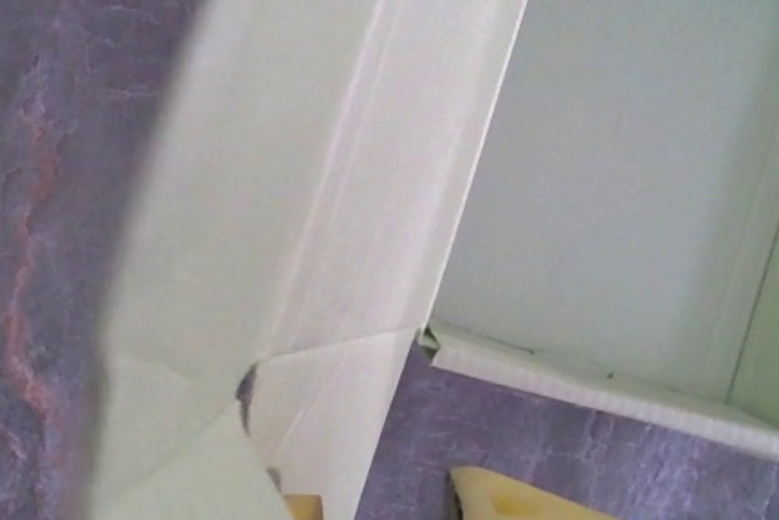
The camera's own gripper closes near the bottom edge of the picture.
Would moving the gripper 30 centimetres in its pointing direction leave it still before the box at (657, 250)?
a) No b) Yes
a)
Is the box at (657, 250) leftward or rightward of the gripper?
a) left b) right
b)
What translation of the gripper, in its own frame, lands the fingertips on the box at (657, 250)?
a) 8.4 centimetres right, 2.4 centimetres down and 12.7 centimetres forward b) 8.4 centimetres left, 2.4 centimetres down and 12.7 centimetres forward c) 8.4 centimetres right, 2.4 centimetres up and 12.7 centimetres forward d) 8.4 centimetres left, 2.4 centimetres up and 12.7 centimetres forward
a)
